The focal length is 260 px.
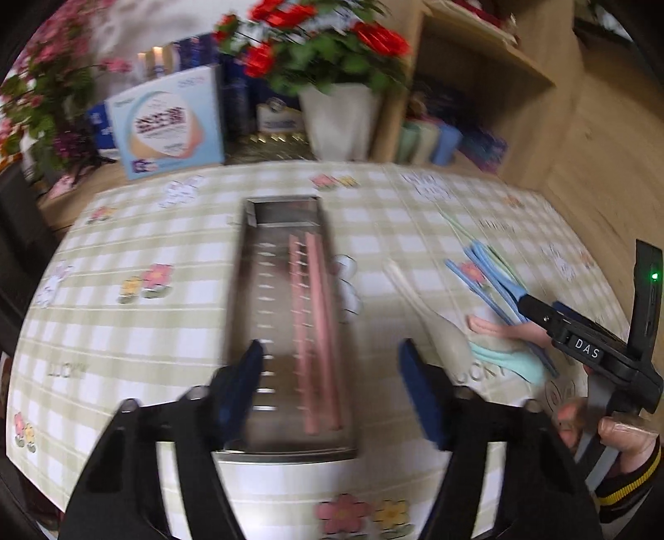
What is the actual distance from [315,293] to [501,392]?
0.228m

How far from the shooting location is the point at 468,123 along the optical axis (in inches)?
24.19

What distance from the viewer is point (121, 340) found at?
20.2 cm

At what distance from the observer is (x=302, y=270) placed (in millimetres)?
284

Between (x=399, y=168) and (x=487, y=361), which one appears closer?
(x=487, y=361)

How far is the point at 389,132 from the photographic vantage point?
437 millimetres

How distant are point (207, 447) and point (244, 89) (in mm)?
686

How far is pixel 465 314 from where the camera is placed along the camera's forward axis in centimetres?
26.4

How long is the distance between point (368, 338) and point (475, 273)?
18.7 cm

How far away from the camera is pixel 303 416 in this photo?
0.185 m

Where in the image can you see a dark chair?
[17,232]

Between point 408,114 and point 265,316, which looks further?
point 408,114

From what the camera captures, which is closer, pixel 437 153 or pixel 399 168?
pixel 399 168

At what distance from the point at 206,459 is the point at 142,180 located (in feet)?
1.884

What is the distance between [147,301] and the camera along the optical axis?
238 millimetres

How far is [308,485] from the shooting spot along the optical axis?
5.83 inches

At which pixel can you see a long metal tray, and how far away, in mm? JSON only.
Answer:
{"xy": [270, 316], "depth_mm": 244}

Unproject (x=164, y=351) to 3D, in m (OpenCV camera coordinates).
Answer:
(-0.163, 0.074, 0.205)

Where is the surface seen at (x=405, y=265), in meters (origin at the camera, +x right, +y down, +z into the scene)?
(0.092, -0.014, 0.303)
